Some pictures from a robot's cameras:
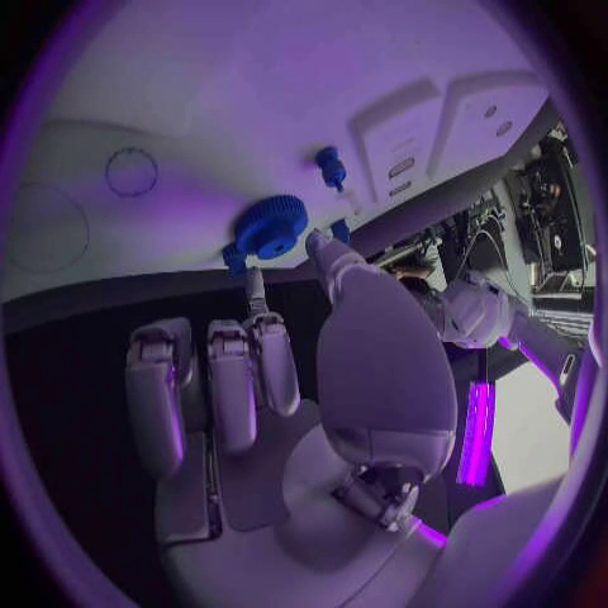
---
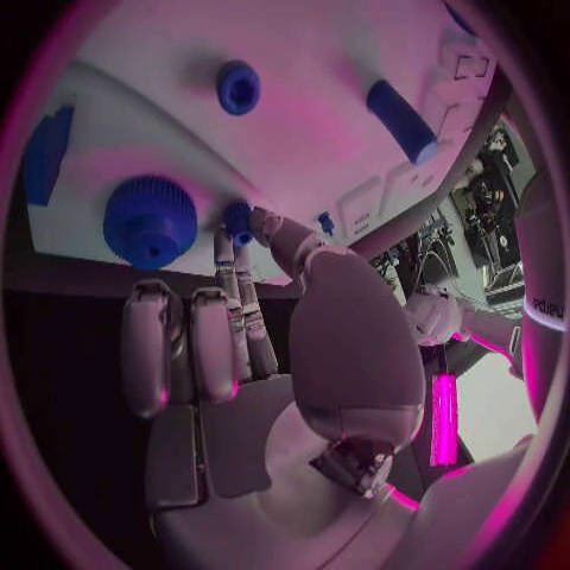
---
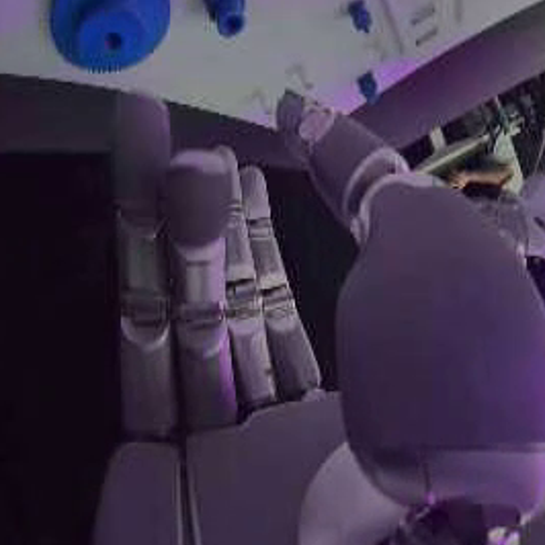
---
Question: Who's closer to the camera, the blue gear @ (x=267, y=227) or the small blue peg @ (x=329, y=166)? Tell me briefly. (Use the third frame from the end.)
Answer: That would be the small blue peg.

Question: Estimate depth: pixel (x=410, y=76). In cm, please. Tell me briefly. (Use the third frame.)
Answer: 28.7 cm from the camera.

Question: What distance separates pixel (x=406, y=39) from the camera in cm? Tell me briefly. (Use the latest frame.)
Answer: Looks like 19.5 cm.

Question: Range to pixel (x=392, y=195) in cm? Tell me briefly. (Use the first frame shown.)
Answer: Maybe 15.0 cm.

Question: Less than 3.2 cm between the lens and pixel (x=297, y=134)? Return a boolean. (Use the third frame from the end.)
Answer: False

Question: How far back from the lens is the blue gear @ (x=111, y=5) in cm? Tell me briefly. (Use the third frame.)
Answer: Maybe 8.8 cm.

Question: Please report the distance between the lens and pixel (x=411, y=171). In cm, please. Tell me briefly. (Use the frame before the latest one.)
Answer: It's roughly 12.8 cm from the lens.

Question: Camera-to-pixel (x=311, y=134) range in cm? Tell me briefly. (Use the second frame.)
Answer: It's roughly 7.6 cm from the lens.

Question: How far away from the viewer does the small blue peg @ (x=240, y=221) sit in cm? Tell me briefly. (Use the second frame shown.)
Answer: Somewhere near 10.7 cm.

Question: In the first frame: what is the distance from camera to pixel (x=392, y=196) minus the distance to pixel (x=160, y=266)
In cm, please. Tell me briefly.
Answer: 4.5 cm more distance.

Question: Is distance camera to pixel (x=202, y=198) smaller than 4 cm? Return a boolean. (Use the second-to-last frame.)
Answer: False

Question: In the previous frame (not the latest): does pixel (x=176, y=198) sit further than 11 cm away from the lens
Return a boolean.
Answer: False

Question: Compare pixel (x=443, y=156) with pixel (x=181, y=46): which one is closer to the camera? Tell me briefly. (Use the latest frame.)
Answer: Pixel (x=181, y=46) is closer to the camera.

